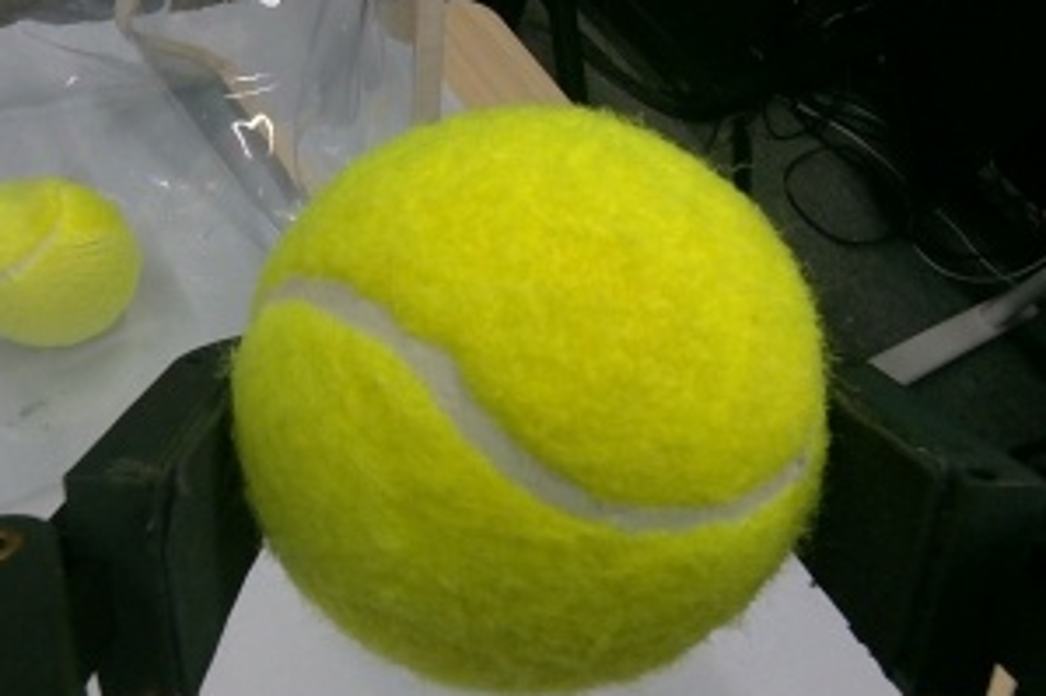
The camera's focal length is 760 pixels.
- Estimate the camera's range to the tennis ball at pixel <529, 375>. In cm, please.
= 6.1
- For a two-finger grasp, how wide is the tennis ball at pixel <529, 375>? In cm, please.
= 5.7
